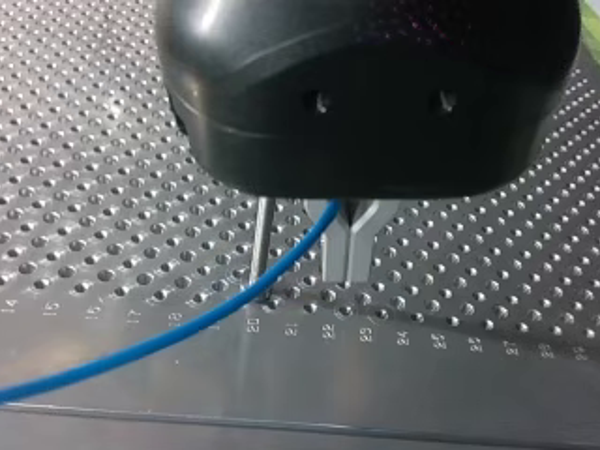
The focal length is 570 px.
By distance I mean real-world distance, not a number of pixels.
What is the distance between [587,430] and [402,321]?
0.103m

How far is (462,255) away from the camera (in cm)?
35.5

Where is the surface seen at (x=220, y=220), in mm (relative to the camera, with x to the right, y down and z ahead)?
(-49, -3, 348)

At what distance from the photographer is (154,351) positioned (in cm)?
26.7

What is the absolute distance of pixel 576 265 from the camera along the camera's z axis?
0.364 meters

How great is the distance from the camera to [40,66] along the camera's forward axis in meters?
0.449

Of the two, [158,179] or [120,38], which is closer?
[158,179]

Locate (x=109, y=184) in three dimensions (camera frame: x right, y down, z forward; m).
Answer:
(-0.119, -0.025, 0.358)

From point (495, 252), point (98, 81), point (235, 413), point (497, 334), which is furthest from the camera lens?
point (98, 81)

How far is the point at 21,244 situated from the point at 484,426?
0.845 ft

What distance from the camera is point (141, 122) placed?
0.417 m

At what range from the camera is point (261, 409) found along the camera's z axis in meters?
0.259

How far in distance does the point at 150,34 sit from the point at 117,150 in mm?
176

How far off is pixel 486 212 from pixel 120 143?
10.04 inches

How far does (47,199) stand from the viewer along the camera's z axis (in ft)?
1.116

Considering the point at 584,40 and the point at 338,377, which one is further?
the point at 584,40

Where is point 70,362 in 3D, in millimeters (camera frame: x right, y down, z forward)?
(-106, 64, 263)

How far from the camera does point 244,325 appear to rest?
29.3cm

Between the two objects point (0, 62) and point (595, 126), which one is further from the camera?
point (595, 126)

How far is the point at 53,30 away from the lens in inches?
19.37

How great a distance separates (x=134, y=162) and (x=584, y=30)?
560 mm

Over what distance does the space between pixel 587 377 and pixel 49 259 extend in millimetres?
294

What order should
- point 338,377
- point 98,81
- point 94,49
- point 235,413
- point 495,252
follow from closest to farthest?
1. point 235,413
2. point 338,377
3. point 495,252
4. point 98,81
5. point 94,49
